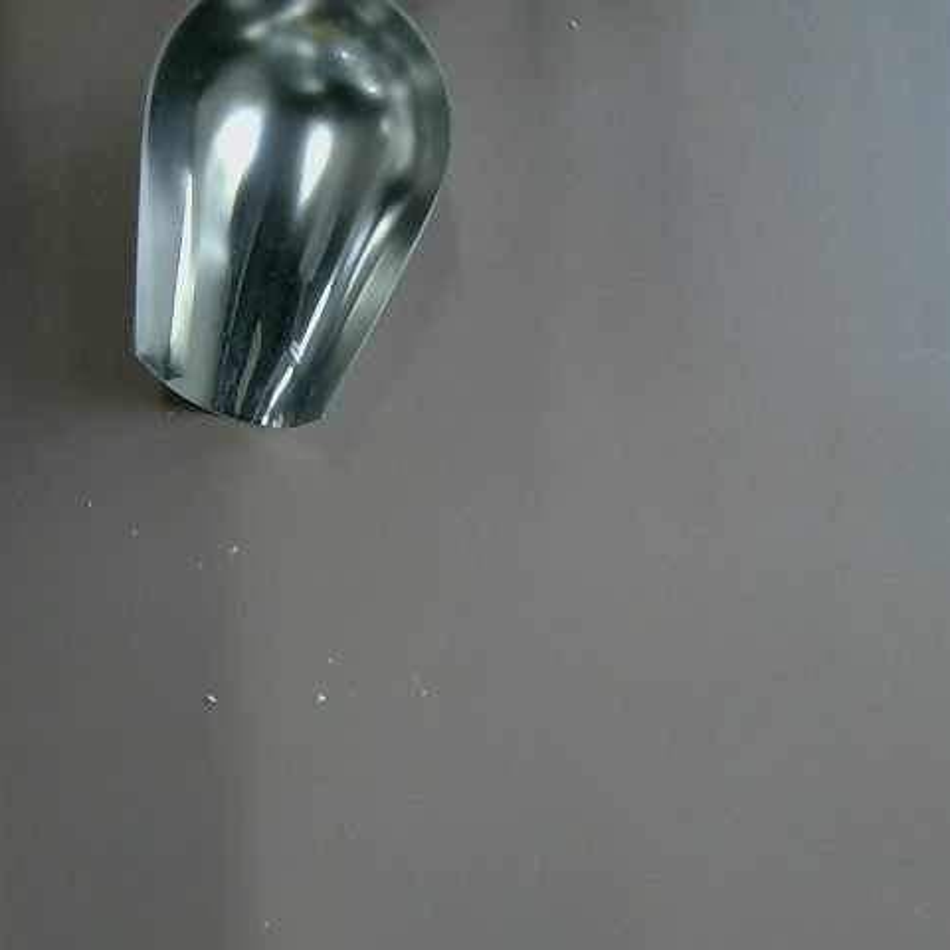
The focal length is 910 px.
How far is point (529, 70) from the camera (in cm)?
33.2
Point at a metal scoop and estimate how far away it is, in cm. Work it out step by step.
Pixel: (297, 149)
Edge pixels: (140, 203), (427, 218)
Size in pixels = sqrt((427 - 140)^2 + (218 - 203)^2) = 287 px
True size: about 9.2 cm
Depth = focal length * true size / size in pixels = 910 * 9.2 / 287 = 29.2 cm
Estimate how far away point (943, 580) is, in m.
0.35
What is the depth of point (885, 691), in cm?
35.2
